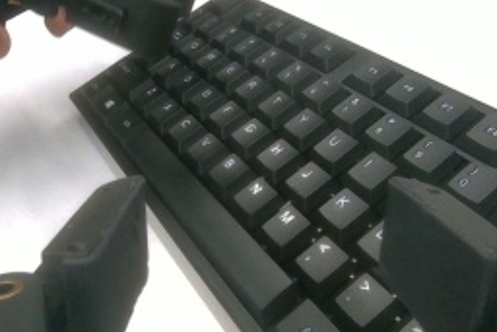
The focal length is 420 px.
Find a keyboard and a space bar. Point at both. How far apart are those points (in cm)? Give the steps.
Keyboard: at (268, 123), depth ≈ 19.2 cm
Space bar: at (253, 276), depth ≈ 14.7 cm
Difference in the image plane ≈ 6.0 cm
Depth difference = 19.2 - 14.7 = 4.5 cm
Total distance = sqrt(difference in the image plane^2 + depth difference^2) = sqrt(6.0^2 + 4.5^2) = 7.5 cm
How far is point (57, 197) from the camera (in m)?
0.226
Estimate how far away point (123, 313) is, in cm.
8.1
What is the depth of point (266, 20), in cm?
24.1
